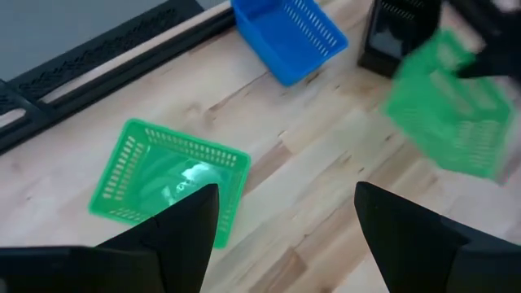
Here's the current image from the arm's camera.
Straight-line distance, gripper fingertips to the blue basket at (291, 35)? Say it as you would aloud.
forty centimetres
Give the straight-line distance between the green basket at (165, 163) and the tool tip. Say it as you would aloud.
twenty-nine centimetres
